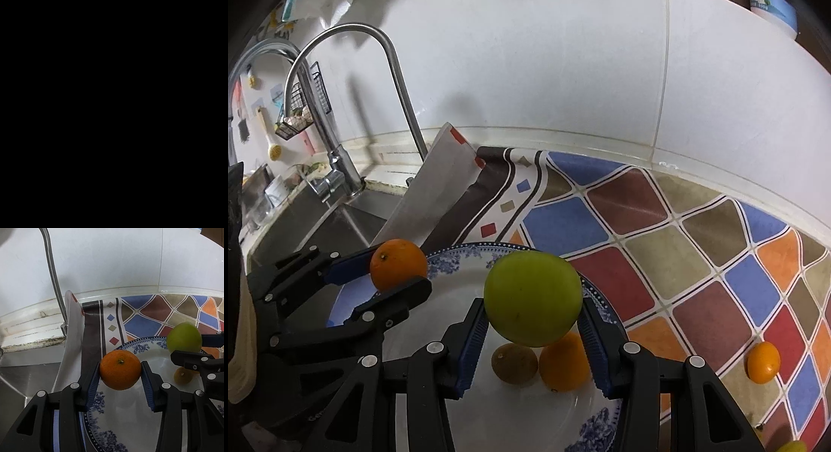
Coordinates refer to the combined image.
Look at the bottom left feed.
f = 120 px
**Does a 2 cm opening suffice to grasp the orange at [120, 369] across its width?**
Nope.

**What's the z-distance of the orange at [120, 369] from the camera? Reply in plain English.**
From the look of it, the orange at [120, 369] is 9.3 cm from the camera.

